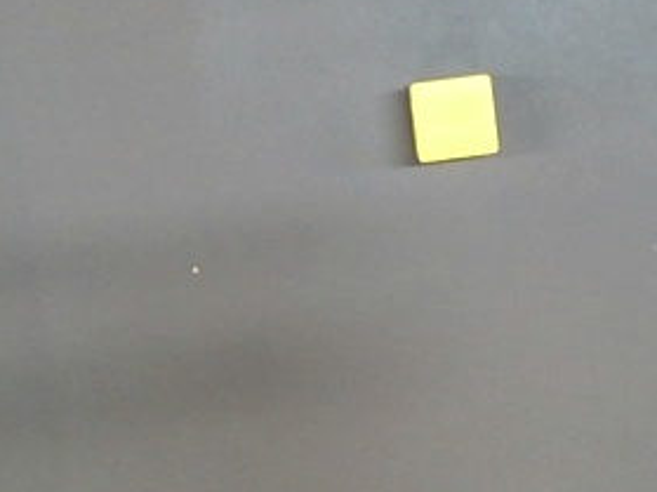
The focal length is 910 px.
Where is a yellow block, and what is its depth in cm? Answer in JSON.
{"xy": [453, 121], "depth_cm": 56.9}
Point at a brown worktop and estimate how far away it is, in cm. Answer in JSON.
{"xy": [74, 3], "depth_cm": 59.8}
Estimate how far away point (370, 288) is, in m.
0.622
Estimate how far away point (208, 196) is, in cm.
61.5
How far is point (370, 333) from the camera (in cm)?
62.7
